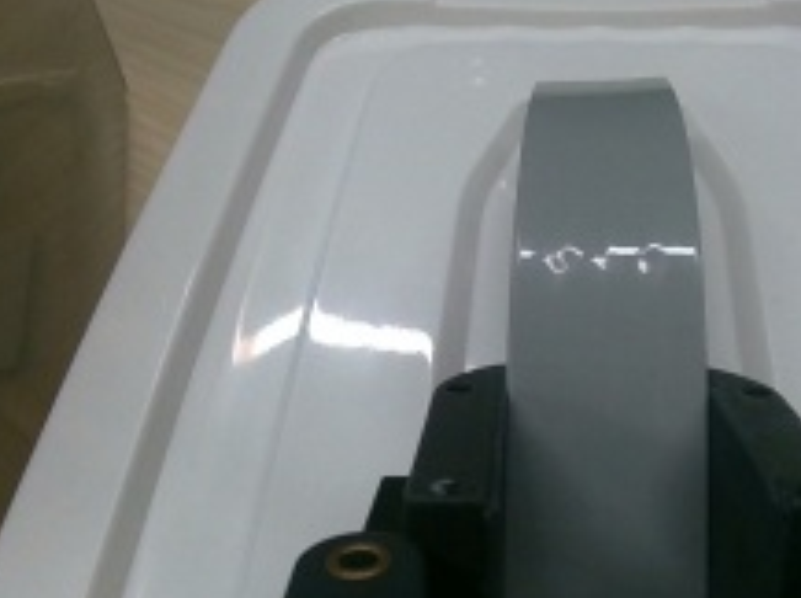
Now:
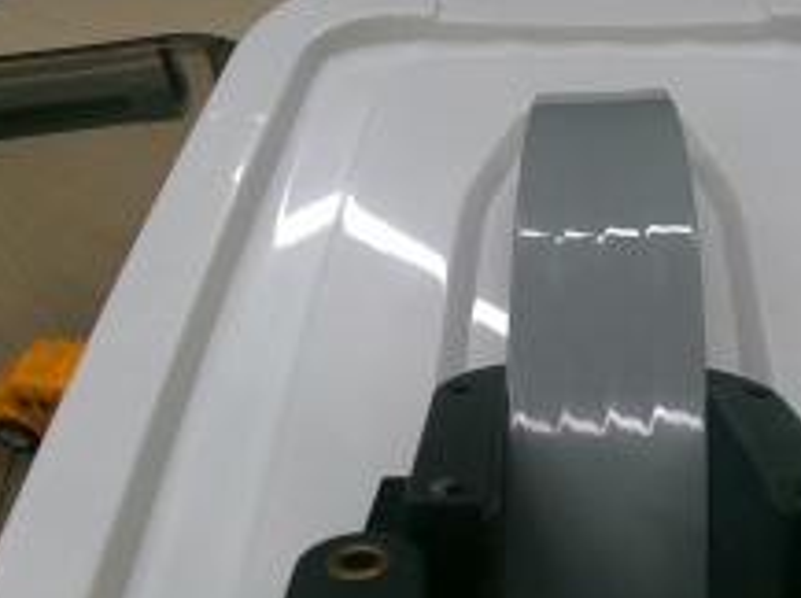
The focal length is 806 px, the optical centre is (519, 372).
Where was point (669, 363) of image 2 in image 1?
moved
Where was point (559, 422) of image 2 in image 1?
moved
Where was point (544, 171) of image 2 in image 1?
moved
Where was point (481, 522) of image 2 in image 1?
on the gripper
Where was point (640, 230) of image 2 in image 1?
moved
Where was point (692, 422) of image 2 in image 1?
moved
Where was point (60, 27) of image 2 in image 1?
out of view
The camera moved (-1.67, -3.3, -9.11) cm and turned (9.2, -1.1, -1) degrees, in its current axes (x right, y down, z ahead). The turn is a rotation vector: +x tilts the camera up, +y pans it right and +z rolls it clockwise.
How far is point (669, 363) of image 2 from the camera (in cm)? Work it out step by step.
In image 1: it moved, so can't triangulate
Estimated depth ≈ 9.3 cm
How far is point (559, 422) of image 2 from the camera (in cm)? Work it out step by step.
In image 1: it moved, so can't triangulate
Estimated depth ≈ 9.2 cm
